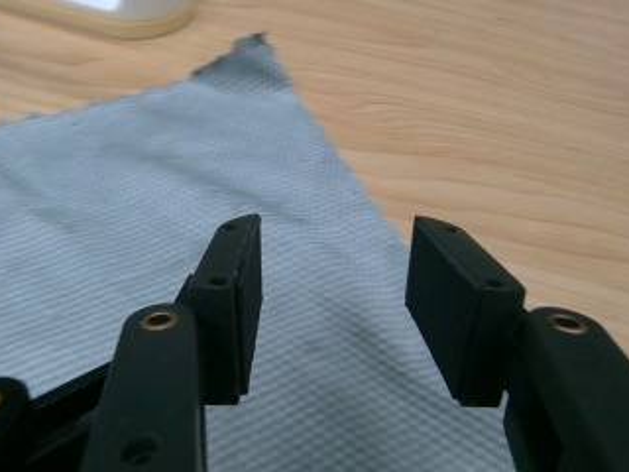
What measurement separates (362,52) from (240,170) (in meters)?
0.122

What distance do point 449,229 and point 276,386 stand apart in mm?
73

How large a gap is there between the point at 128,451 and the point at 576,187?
0.209 m

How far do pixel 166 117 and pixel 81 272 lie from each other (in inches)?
3.57

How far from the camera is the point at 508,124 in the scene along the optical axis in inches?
8.72

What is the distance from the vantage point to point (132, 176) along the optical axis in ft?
0.590

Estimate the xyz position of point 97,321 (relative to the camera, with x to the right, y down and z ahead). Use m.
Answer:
(-0.073, 0.029, 0.141)

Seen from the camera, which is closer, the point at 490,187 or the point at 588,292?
the point at 588,292

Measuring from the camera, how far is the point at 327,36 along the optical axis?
263 mm

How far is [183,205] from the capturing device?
0.564 ft

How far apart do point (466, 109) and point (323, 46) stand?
0.304 feet

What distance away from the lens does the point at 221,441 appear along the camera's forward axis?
0.401 feet

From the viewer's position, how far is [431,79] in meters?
0.242

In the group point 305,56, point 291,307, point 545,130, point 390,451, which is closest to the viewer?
point 390,451

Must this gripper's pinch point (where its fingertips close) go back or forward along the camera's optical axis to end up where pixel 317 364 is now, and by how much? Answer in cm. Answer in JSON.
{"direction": "forward", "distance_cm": 2.5}

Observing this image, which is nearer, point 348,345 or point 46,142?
point 348,345

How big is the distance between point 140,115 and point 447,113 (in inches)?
6.10

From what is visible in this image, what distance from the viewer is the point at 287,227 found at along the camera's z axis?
0.551ft

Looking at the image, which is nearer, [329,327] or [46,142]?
[329,327]

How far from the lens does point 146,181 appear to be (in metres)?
0.179

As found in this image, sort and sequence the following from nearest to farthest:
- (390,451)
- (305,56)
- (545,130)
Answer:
(390,451) → (545,130) → (305,56)

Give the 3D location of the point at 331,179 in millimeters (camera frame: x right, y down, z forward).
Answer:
(7, -24, 184)

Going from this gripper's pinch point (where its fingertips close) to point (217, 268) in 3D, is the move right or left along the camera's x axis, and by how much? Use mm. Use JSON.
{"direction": "left", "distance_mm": 23}

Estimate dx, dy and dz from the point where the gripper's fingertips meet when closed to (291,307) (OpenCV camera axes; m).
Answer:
(-0.013, 0.016, 0.035)

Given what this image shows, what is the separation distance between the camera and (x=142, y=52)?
9.42 inches

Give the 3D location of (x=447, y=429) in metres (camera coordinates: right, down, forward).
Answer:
(0.040, 0.058, 0.129)

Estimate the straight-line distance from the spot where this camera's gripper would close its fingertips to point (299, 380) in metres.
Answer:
0.044
